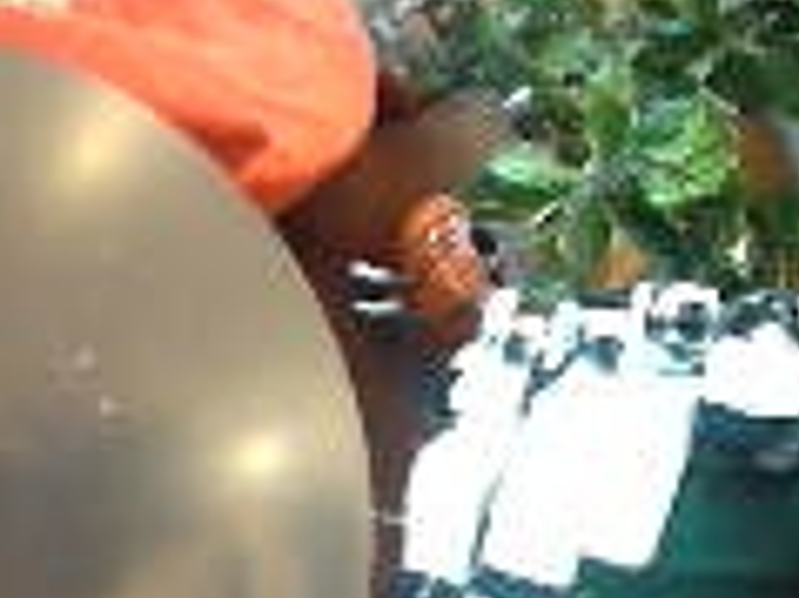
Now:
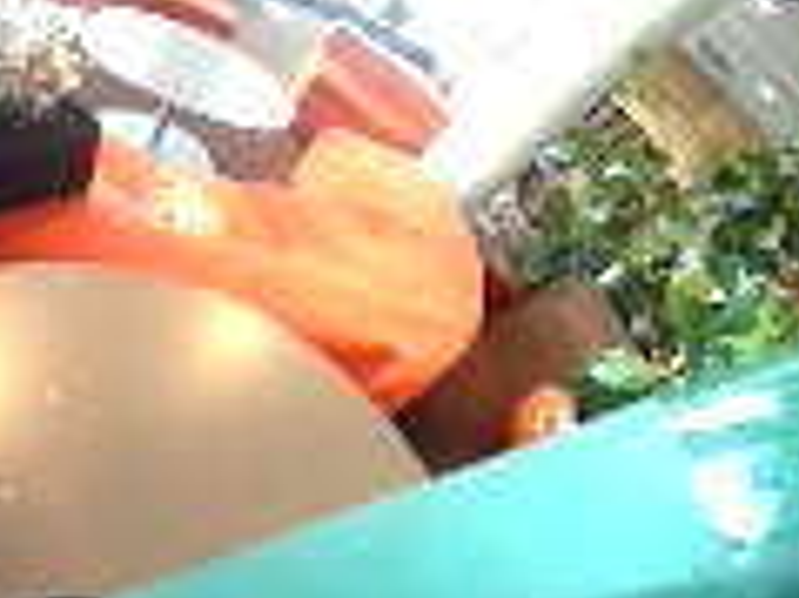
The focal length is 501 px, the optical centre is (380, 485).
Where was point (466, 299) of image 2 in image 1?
[354, 97]
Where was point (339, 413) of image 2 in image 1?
[184, 185]
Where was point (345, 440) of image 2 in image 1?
[192, 216]
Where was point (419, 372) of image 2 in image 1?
[297, 168]
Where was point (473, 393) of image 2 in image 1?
[362, 198]
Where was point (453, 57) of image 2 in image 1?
out of view
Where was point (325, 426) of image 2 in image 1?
[166, 199]
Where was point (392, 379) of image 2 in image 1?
[265, 171]
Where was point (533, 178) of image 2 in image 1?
out of view
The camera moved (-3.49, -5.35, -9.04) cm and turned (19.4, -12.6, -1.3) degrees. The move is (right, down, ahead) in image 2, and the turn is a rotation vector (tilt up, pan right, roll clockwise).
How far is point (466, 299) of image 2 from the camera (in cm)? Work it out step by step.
Match in image 1: (354, 97)
Lens distortion: too large to triangulate
Depth ≈ 207.1 cm
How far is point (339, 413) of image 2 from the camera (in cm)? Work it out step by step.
Match in image 1: (184, 185)
Lens distortion: too large to triangulate
Depth ≈ 72.8 cm
